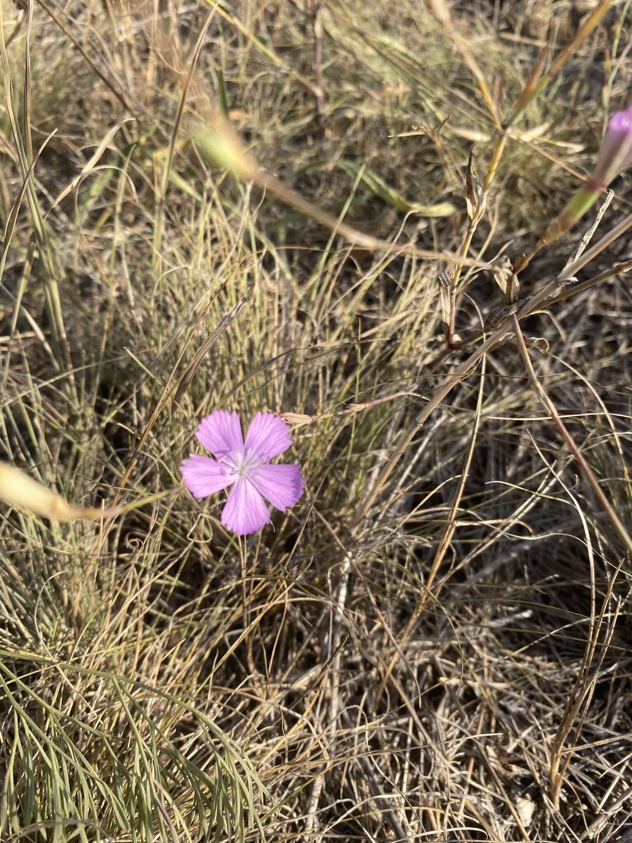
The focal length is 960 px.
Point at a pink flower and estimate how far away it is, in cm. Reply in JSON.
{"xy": [243, 468], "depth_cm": 21.3}
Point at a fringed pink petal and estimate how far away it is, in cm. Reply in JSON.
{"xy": [244, 509], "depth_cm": 20.6}
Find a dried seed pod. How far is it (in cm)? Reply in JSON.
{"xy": [445, 299], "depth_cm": 21.0}
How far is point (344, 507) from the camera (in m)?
0.277
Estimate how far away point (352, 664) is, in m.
0.273
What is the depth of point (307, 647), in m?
0.271
